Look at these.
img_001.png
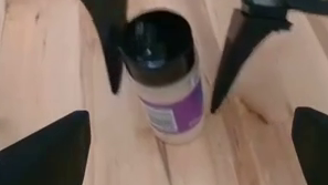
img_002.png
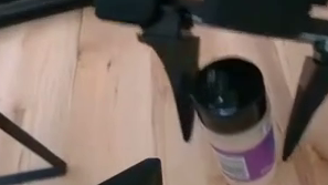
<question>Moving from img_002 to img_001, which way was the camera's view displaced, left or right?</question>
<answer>right</answer>
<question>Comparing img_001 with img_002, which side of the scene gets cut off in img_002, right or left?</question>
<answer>right</answer>
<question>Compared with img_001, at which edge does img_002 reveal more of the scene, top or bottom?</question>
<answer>top</answer>
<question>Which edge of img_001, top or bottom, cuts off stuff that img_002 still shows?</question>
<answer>top</answer>
